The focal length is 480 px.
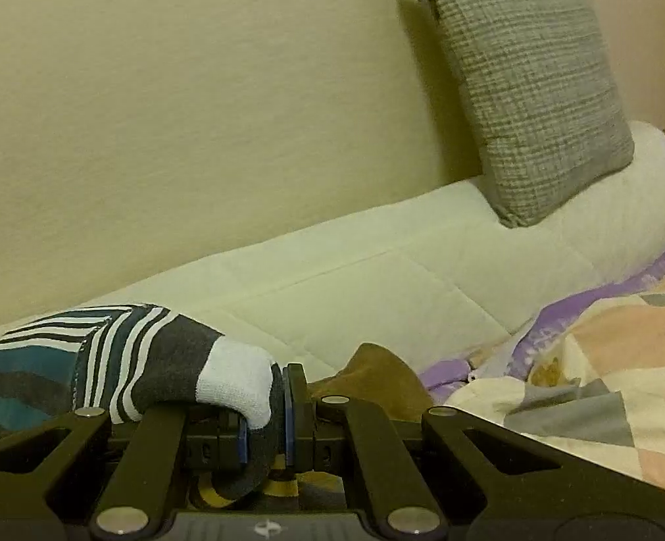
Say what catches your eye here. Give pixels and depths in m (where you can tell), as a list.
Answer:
- striped sweater (149, 356)
- long white quilted bolster (373, 280): 0.596 m
- grey woven cushion (527, 89): 0.650 m
- brown garment (376, 372): 0.332 m

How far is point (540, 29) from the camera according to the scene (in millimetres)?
651

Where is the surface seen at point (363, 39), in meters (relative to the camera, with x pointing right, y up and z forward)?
(0.052, 0.330, 0.656)

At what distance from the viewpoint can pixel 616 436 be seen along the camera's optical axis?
37.6cm

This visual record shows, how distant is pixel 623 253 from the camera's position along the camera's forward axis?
737mm

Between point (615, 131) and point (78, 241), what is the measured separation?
888mm

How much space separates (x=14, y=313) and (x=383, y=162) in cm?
57.8

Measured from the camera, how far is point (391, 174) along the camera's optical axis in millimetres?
750

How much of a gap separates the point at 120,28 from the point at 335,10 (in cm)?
29.5

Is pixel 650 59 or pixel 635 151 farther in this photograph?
pixel 650 59

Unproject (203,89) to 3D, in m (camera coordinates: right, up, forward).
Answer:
(-0.160, 0.232, 0.585)

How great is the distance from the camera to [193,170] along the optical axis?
61.6 centimetres

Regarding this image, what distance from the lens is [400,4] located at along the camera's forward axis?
0.660 meters

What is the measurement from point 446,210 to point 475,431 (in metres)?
0.605

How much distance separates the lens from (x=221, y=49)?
576mm

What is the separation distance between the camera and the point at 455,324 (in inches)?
24.80

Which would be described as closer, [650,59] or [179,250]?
[179,250]
